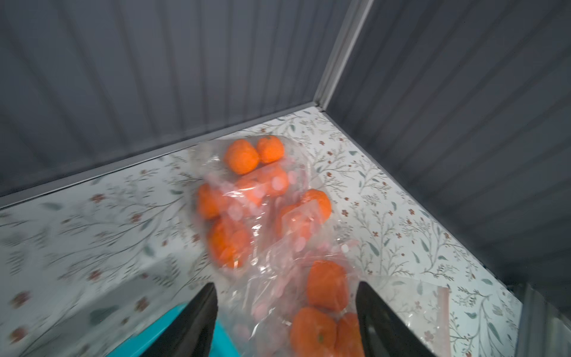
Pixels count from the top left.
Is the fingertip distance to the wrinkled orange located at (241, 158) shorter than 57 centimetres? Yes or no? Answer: Yes.
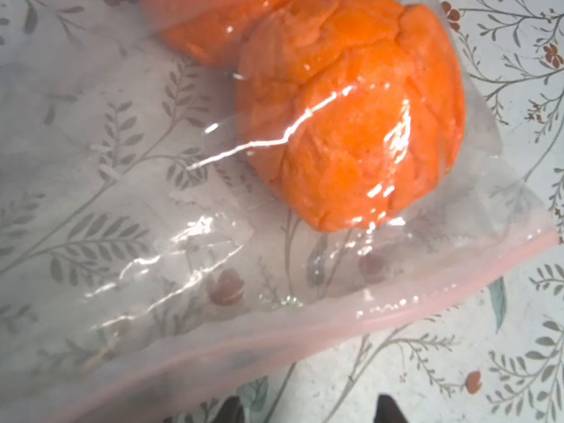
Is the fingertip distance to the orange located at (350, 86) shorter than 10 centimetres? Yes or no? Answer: Yes.
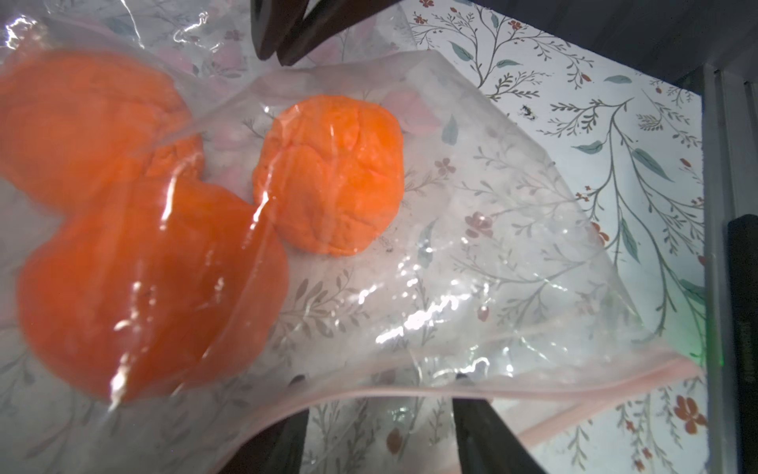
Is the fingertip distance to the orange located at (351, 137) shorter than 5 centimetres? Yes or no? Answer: No.
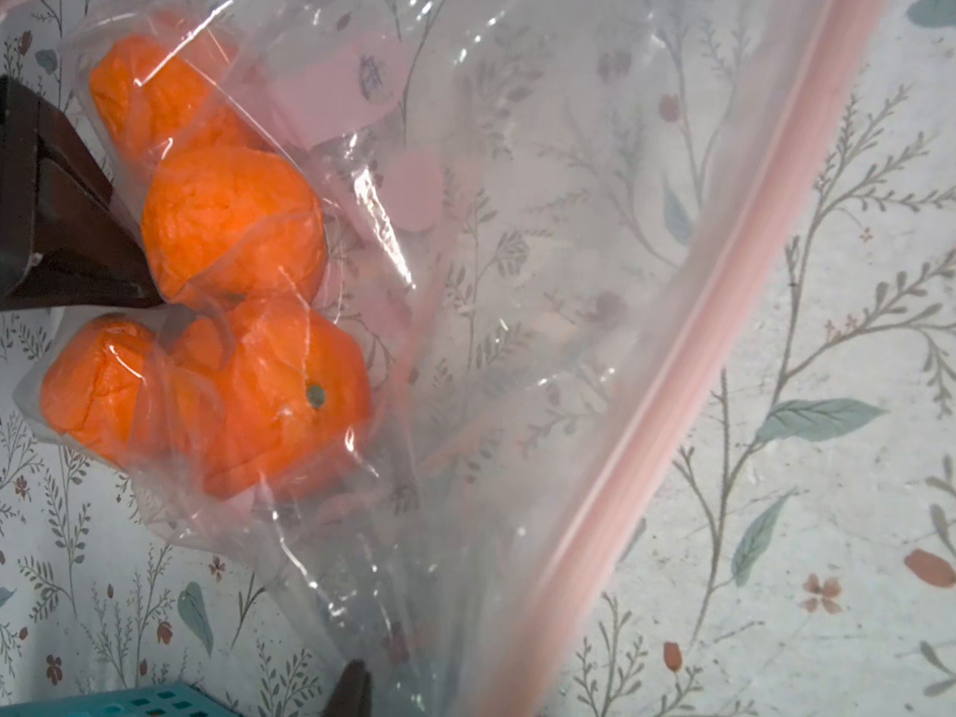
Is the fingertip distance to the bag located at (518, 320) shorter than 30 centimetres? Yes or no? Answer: Yes.
